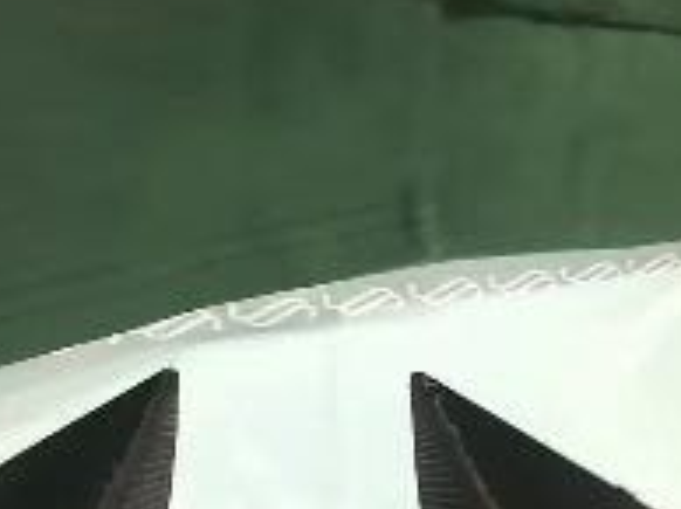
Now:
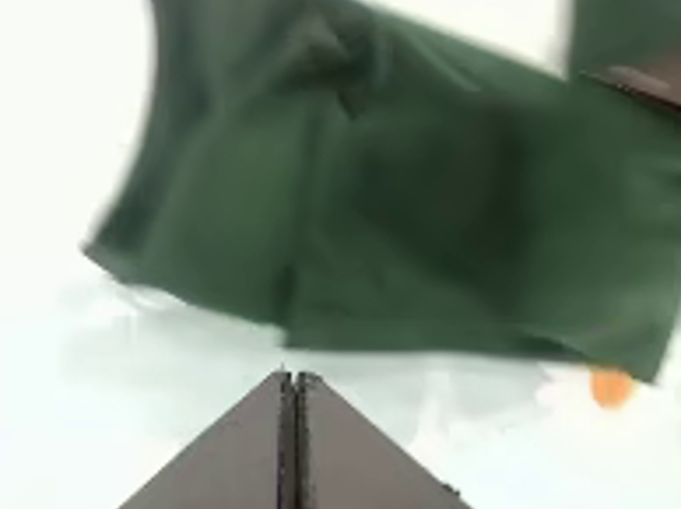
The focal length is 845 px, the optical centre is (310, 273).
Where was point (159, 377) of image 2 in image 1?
[248, 418]
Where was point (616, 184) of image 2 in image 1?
out of view
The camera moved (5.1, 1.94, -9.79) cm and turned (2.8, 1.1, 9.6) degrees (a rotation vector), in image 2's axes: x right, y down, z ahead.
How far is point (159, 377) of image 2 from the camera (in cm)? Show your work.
Match in image 1: (248, 418)
Lens distortion: small
With the camera's turn undone = (248, 418) rotated by (-2.8, -1.1, -9.6) degrees = (260, 471)
Parallax in x = 260 - 159 = 101 px
Pixels from centre = 260 - 310 = -50 px
Depth = (focal length * move right - pixels from centre * move ahead) / parallax = (845 * 5.1 - (-50) * (-9.79)) / 101 = (4309.5 - 489.5) / 101 = 3820 / 101 = 37.8 cm
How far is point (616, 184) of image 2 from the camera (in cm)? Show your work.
Match in image 1: out of view, so can't triangulate
Depth by eye ≈ 49.8 cm
